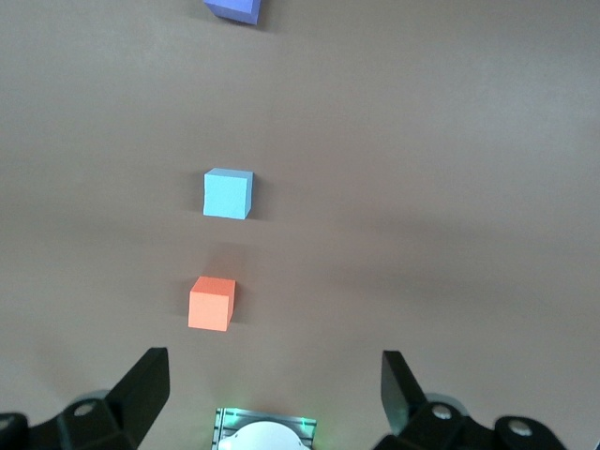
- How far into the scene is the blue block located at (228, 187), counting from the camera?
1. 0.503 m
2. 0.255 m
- 1. 0.503 m
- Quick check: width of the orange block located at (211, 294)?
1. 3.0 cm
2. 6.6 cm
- 2. 6.6 cm
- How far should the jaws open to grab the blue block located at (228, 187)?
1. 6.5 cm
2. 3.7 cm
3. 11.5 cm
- 1. 6.5 cm
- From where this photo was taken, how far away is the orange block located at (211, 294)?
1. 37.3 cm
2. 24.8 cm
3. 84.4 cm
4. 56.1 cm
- 4. 56.1 cm
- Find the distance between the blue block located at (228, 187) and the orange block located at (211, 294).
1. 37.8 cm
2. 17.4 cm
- 2. 17.4 cm
